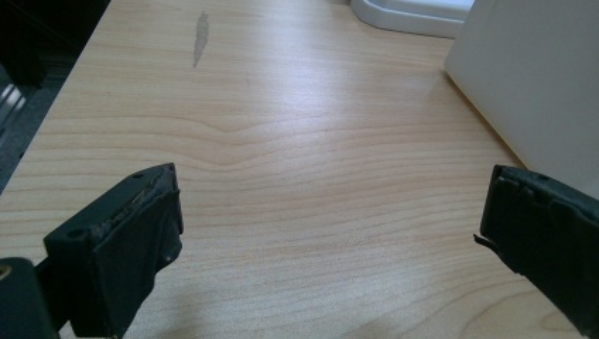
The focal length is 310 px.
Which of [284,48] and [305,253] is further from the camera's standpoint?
[284,48]

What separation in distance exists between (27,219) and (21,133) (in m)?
1.09

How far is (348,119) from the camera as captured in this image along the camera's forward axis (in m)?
0.19

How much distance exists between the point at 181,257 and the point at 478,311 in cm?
11.5

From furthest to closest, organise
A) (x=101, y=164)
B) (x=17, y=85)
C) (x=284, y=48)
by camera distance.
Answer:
(x=17, y=85), (x=284, y=48), (x=101, y=164)

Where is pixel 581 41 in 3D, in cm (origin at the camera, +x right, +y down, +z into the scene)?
(14.1, -6.4, 15.3)

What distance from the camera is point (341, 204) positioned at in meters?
0.14

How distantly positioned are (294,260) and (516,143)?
16.0 cm

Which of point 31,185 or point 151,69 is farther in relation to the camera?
point 151,69

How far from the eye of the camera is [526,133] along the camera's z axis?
182 mm

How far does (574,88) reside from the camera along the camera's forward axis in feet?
0.51

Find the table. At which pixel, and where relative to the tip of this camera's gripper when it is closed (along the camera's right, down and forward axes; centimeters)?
(283, 141), offset (-1.9, -1.7, 5.3)

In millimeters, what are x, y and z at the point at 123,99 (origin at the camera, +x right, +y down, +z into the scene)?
(-96, -38, 166)

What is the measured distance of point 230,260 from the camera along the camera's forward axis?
11.5 centimetres

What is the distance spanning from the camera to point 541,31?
171mm

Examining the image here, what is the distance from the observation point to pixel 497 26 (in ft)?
0.65

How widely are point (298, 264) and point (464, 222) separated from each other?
86 millimetres

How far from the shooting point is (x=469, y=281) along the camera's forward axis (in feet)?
0.41
